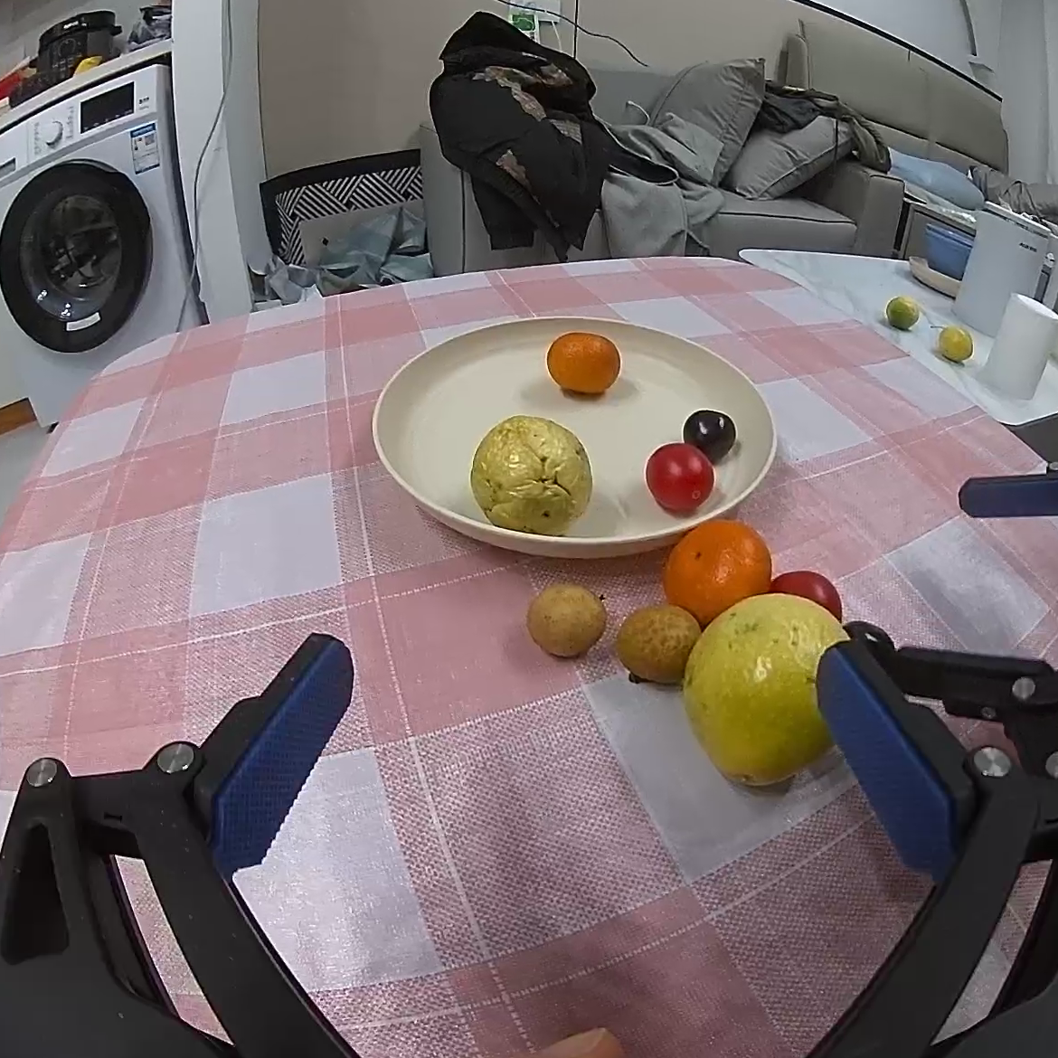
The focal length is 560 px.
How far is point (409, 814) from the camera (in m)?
0.138
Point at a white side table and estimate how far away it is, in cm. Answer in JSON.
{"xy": [1033, 392], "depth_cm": 56.2}
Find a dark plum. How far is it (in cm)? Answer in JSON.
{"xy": [709, 434], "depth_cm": 26.0}
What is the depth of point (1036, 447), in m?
0.562
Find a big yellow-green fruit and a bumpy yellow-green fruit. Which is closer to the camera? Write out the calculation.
Big yellow-green fruit: pixel (757, 687), depth ≈ 12.9 cm
Bumpy yellow-green fruit: pixel (531, 475), depth ≈ 19.6 cm
Comparison: 12.9 < 19.6
Answer: big yellow-green fruit
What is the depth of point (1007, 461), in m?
0.297
